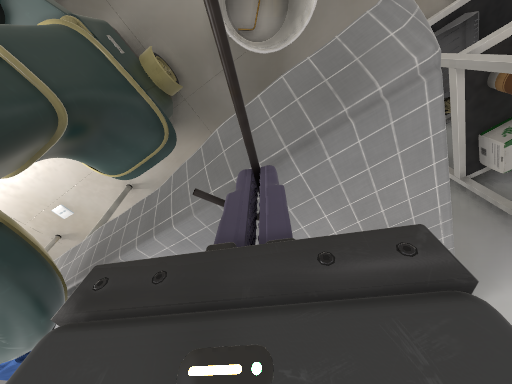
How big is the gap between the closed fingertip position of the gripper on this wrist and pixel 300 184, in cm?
11.5

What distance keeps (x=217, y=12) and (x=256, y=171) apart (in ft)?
0.276

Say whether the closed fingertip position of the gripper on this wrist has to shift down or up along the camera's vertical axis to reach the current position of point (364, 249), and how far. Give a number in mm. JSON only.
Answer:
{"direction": "down", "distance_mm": 25}

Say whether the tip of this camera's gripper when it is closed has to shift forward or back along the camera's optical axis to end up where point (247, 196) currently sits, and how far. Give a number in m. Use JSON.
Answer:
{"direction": "back", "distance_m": 0.035}

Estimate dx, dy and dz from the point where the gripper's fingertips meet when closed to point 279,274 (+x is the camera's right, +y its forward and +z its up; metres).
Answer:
(0.004, -0.096, -0.032)

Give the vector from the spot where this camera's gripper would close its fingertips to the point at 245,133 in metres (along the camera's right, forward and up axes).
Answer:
(-0.008, -0.030, 0.025)

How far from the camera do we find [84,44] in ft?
1.694

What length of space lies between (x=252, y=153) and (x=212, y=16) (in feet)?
0.226

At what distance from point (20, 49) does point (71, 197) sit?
94.9 cm

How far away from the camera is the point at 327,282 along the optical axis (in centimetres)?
5.2

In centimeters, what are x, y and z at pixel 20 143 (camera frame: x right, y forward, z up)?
(-38.8, 34.1, 8.0)

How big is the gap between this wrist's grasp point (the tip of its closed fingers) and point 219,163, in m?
0.130

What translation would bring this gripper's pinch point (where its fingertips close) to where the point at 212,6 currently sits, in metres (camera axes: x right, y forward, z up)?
(-0.020, -0.069, 0.065)

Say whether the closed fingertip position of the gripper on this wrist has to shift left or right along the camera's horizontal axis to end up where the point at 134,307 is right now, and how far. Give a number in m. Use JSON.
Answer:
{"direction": "left", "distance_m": 0.036}

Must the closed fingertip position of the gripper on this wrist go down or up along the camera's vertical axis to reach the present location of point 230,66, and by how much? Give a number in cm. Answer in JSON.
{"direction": "up", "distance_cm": 5.0}

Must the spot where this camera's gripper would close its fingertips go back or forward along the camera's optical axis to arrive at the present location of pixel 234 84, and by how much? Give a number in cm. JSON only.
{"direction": "back", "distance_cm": 4.9}

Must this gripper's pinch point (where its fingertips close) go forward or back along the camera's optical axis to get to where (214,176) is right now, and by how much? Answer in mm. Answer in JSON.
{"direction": "forward", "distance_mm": 116}

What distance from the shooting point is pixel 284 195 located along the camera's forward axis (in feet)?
0.361

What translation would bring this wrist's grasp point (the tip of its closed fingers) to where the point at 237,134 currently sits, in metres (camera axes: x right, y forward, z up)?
(-0.026, 0.113, 0.064)

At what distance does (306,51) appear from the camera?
2.654ft
